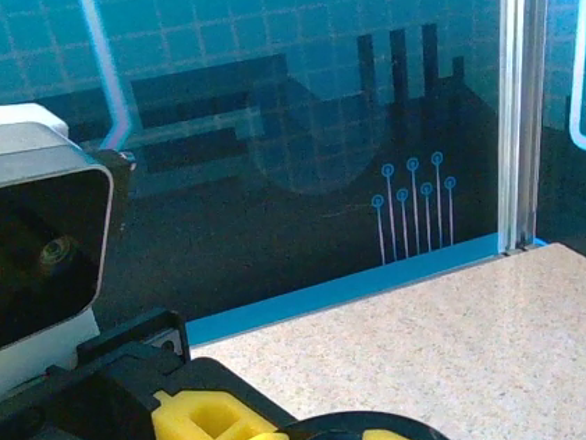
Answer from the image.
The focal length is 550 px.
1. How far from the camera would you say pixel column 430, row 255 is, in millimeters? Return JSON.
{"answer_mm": 791}
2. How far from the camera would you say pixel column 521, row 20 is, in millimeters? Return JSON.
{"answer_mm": 679}
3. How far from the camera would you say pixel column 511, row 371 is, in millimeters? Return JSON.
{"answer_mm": 515}
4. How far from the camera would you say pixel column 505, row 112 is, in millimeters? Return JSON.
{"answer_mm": 738}
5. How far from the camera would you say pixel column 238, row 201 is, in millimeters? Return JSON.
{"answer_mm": 682}
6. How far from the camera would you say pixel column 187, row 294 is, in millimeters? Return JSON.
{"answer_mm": 702}
